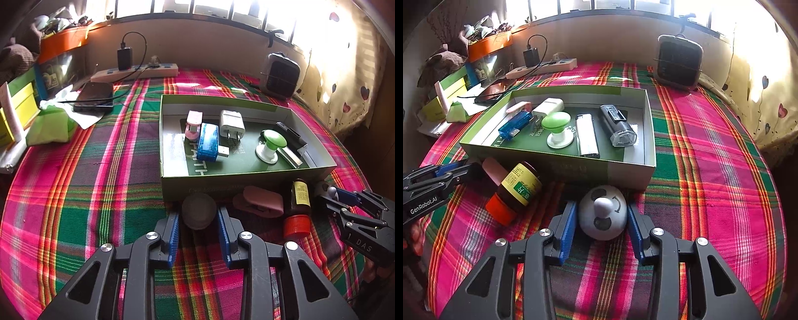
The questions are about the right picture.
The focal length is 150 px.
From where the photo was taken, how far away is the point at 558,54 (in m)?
0.407

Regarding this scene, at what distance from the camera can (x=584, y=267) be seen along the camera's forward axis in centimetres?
9.7

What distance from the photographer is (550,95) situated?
23.1 centimetres

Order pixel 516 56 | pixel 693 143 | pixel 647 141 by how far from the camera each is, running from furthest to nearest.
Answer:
pixel 516 56
pixel 693 143
pixel 647 141

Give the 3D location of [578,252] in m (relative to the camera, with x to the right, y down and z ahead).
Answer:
(-0.017, 0.069, 0.105)

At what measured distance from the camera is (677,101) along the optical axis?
0.844 feet

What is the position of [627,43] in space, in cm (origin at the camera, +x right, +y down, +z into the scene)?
(10.0, -43.3, 40.3)

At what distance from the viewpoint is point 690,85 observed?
11.01 inches

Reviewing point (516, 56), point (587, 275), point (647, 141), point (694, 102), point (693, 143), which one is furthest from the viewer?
point (516, 56)

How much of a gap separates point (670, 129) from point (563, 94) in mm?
178

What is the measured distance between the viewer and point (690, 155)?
165 mm

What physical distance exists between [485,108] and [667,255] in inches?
16.21

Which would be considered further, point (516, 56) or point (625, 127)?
point (516, 56)

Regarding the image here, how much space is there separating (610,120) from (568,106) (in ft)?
0.327

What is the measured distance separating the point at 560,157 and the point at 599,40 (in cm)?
54.0

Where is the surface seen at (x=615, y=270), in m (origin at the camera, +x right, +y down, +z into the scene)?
(0.012, 0.080, 0.095)

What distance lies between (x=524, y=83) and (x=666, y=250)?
0.469 meters

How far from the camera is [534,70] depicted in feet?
1.287

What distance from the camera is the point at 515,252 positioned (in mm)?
63

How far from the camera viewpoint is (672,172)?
150 mm

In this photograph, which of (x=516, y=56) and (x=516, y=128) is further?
(x=516, y=56)

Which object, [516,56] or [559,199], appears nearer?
[559,199]

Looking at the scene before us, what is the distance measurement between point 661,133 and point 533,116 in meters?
0.185
